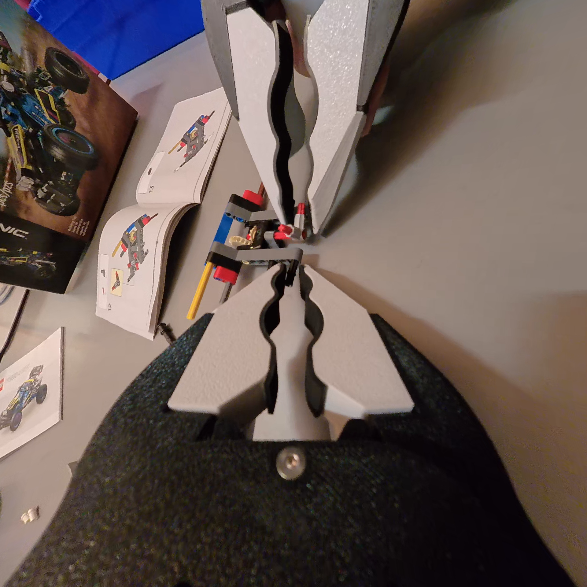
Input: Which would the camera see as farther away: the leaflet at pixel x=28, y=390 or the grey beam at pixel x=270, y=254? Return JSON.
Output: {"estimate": "leaflet"}
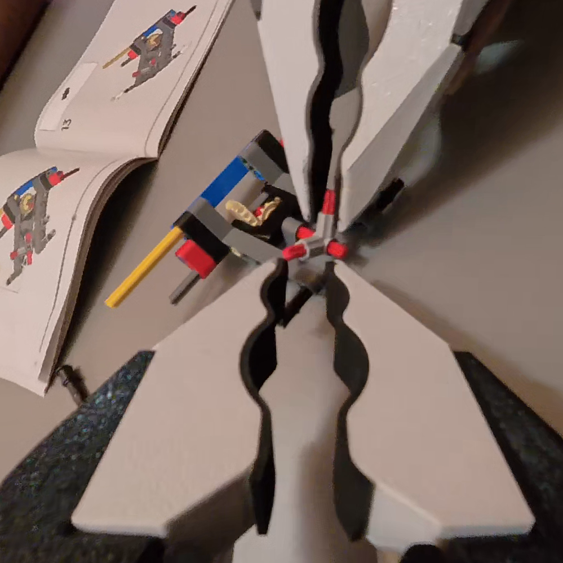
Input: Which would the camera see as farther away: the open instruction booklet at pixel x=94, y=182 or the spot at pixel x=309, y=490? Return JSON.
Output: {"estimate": "open instruction booklet at pixel x=94, y=182"}
